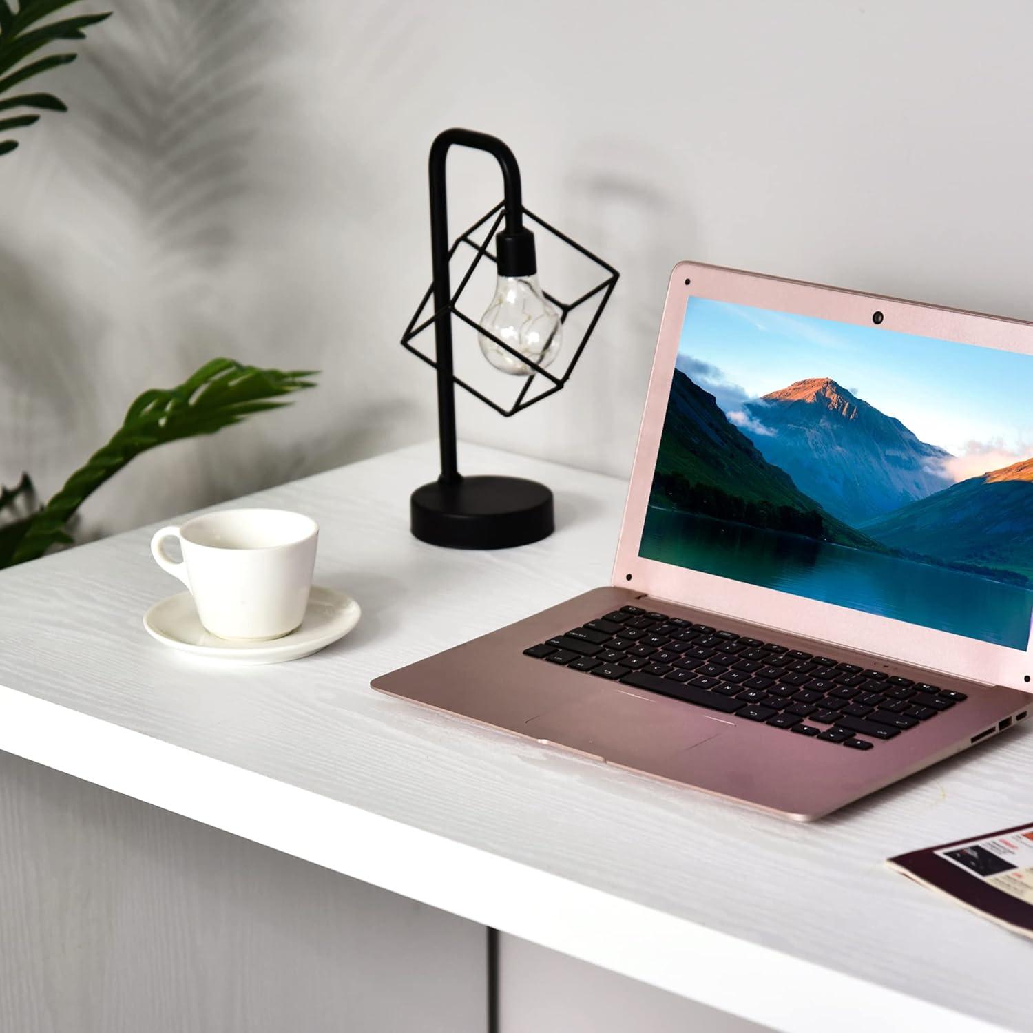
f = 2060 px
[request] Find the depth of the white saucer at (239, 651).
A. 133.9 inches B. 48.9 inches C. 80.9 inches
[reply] B
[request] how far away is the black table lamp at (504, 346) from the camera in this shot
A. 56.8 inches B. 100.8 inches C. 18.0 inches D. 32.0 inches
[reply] A
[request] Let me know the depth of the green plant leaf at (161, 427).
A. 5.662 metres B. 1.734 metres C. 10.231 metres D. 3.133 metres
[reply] B
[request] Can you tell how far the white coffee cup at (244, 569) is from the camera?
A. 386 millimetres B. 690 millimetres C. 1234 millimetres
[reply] C
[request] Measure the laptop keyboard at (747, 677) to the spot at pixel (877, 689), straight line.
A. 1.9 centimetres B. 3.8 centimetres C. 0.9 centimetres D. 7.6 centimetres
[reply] D
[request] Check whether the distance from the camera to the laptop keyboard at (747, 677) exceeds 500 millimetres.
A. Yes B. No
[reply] A
